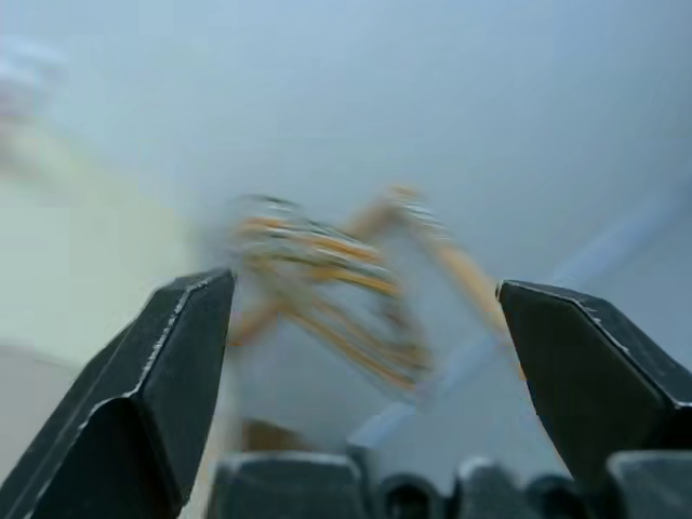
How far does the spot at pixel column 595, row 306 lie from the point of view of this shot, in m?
0.077 m

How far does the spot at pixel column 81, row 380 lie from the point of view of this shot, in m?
0.062 m

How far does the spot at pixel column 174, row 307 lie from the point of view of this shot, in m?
0.074 m

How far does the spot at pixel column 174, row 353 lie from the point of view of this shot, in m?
0.068 m

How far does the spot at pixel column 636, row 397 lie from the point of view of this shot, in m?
0.064 m

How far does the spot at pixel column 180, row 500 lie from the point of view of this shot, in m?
0.069 m

